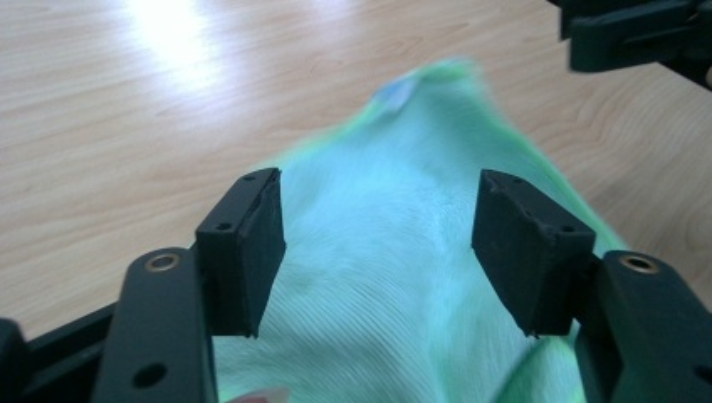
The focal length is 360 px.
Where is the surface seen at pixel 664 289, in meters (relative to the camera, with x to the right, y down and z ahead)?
(0.053, 0.015, 0.062)

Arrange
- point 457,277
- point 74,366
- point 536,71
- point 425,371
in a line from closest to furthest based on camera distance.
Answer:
1. point 74,366
2. point 425,371
3. point 457,277
4. point 536,71

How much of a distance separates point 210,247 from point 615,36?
0.18 meters

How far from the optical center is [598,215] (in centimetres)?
24.9

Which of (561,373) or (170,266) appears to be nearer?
(170,266)

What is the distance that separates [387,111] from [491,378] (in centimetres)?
18.9

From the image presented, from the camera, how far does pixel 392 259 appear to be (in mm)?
207

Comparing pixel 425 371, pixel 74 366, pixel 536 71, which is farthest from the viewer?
pixel 536 71

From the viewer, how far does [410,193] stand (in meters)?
0.23

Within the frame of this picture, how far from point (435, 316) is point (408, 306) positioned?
0.58 inches

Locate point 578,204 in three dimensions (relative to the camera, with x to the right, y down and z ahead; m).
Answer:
(0.156, 0.002, 0.252)

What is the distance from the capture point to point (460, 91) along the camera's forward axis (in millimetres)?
304

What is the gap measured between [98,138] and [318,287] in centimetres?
17.4

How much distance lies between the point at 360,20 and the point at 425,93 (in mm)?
130

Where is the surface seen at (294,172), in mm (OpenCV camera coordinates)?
(-39, -19, 236)

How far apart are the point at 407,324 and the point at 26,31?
0.36 m

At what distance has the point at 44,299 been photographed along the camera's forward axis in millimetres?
170

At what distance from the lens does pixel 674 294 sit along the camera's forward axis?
61mm

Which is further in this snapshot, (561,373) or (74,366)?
(561,373)

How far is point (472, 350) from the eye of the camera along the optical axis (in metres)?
0.18

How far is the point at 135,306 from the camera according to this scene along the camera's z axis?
55 millimetres

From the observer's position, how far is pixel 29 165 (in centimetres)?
21.3

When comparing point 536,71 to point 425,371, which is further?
point 536,71
